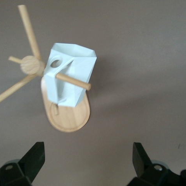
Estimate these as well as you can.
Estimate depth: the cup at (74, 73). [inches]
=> The z-distance from the camera to the cup at (74, 73) is 9 in.
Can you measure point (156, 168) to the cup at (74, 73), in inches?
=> The direct distance between point (156, 168) and the cup at (74, 73) works out to 7 in.
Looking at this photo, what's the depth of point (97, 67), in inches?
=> Along the camera's viewing axis, point (97, 67) is 20 in out.
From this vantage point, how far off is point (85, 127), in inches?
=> The picture puts point (85, 127) at a depth of 20 in.
